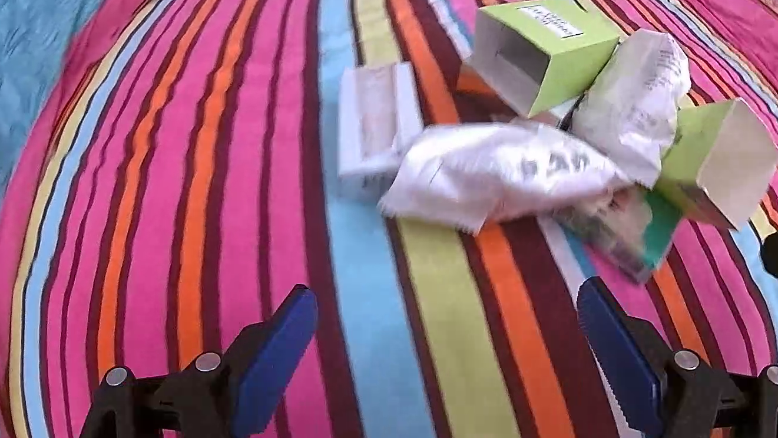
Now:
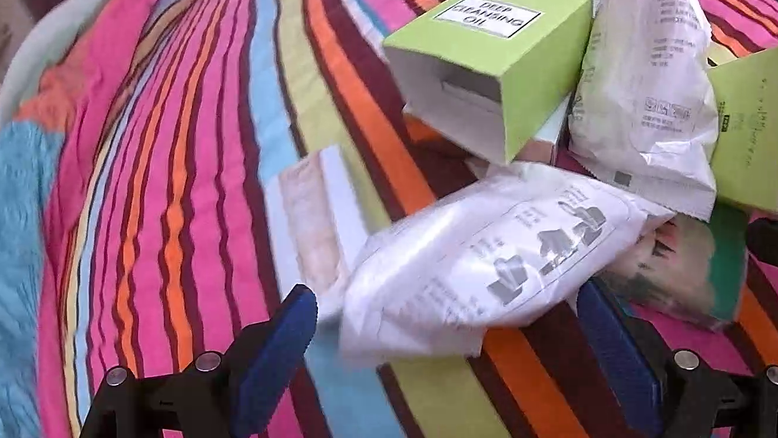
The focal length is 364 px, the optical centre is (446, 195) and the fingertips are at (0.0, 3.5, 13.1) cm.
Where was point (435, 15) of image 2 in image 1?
[516, 6]
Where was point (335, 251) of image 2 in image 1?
[393, 130]
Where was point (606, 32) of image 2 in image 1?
[619, 62]
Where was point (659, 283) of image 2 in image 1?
[608, 226]
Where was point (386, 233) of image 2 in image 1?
[440, 128]
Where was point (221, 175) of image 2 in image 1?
[279, 59]
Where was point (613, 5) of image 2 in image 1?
[629, 47]
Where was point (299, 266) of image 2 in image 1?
[361, 132]
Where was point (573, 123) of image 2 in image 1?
[577, 113]
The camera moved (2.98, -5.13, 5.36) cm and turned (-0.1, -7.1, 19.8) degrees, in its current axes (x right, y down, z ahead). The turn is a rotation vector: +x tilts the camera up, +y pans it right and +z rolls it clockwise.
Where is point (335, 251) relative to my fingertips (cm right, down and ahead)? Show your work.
Match in image 1: (393, 130)
Lens distortion: small
Corrected for the turn = (393, 130) rotated by (0.1, 7.1, -19.8) degrees = (419, 144)
Shift in y = 144 - 251 = -107 px
Pixels from centre = 144 - 195 = -51 px
Depth = (focal length · move down - pixels from centre · move ahead) / shift = (364 · (-5.13) - (-51) · 5.36) / (-107) = (-1867.32 - (-273.36)) / (-107) = -1593.96 / (-107) = 14.9 cm
Right of the camera ≈ -4.8 cm
Down from the camera ≈ 2.4 cm
From the fingertips = (right, down, depth) - fingertips = (-4.8, 2.4, 14.9) - (0.0, 3.5, 13.1) = (-4.8, -1.1, 1.8) cm
Would closing now pinch that exact spot? no
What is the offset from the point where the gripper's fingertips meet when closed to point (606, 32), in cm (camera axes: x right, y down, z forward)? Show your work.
Match in image 1: (619, 62)
Lens distortion: too large to triangulate
Depth ≈ 13.2 cm
Right of the camera ≈ 6.8 cm
Down from the camera ≈ -6.9 cm
From the fingertips = (right, down, depth) - fingertips = (6.8, -6.9, 13.2) - (0.0, 3.5, 13.1) = (6.8, -10.4, 0.1) cm
Would closing now pinch that exact spot? no
